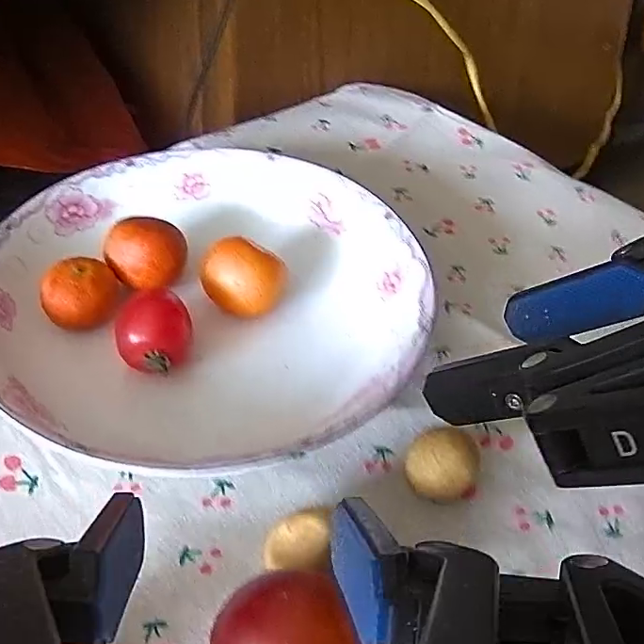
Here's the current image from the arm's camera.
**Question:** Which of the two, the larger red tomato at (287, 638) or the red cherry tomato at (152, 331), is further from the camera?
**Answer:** red cherry tomato

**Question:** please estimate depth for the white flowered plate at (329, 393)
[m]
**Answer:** 0.253

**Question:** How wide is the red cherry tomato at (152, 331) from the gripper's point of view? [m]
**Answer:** 0.029

